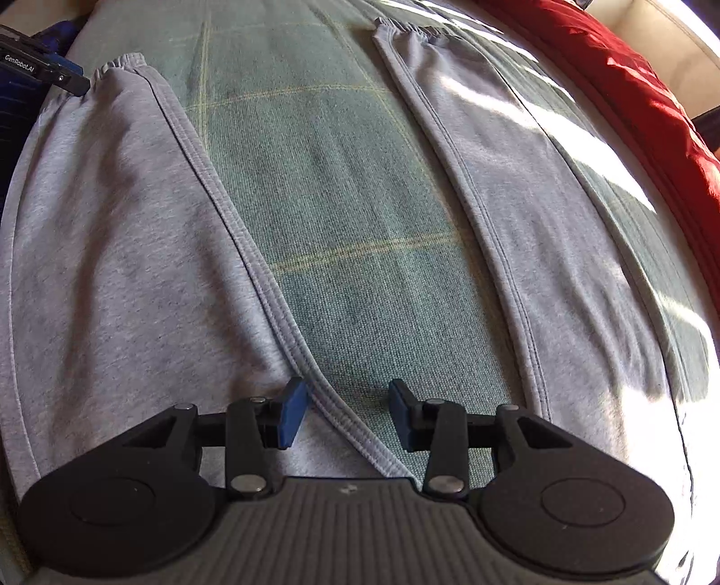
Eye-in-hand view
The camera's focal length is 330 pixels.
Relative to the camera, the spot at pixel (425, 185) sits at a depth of 22cm.
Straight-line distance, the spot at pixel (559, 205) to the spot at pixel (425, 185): 14cm.
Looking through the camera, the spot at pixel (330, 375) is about 16cm away.
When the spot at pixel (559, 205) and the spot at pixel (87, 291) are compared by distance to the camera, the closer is the spot at pixel (87, 291).
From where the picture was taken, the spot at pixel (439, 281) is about 19cm away.
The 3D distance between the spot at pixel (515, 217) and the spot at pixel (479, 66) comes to 25cm.
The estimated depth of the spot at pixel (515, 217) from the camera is 22cm.
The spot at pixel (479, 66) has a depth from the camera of 31cm.
